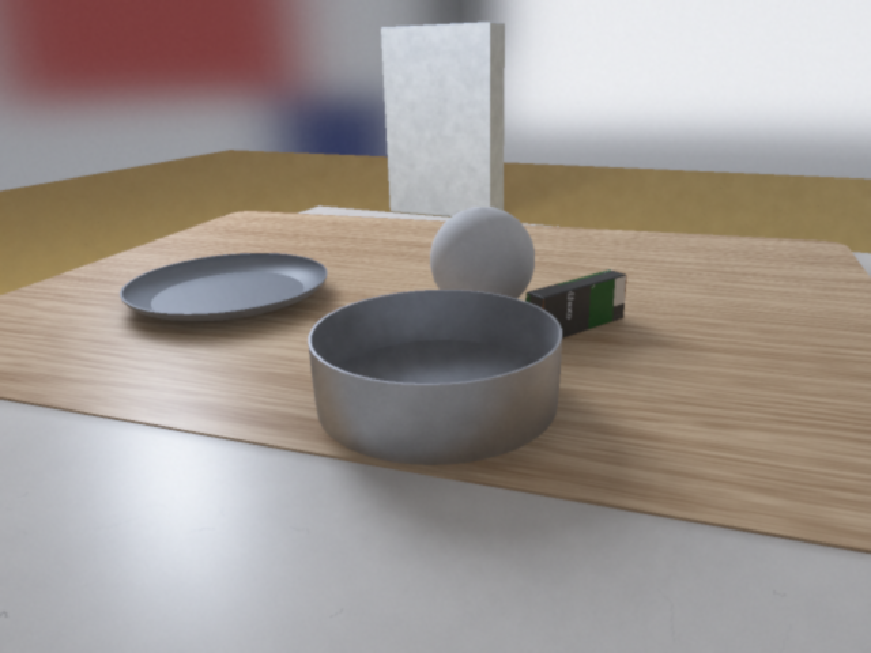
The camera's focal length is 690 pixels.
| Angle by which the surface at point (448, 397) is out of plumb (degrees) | 0 deg |
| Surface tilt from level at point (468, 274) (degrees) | 89 deg |
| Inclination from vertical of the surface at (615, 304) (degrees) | 0 deg |
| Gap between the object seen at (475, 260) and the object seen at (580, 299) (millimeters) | 22 mm |
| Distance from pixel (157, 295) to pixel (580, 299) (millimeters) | 294 mm |
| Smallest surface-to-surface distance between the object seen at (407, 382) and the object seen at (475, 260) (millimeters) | 38 mm |
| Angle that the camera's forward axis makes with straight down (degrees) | 69 deg |
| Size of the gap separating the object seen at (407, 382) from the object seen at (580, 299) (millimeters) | 28 mm |
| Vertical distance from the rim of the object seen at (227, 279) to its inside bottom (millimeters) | 11 mm |
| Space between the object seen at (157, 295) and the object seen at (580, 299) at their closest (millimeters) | 148 mm |
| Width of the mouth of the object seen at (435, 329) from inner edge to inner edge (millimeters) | 114 mm |
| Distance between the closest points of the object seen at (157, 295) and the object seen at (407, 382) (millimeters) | 92 mm |
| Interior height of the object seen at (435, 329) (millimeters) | 29 mm |
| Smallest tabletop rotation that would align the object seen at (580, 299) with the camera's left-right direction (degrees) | 35 deg |
